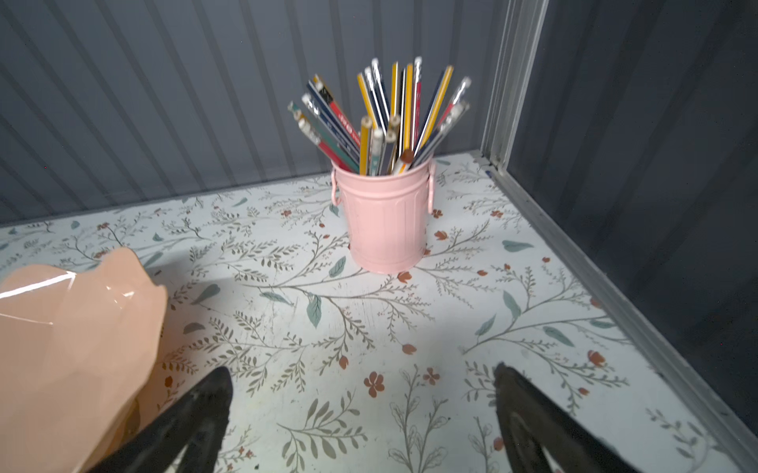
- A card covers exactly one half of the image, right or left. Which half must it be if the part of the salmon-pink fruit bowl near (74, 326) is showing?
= right
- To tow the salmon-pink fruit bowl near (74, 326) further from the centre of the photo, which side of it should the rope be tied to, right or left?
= left
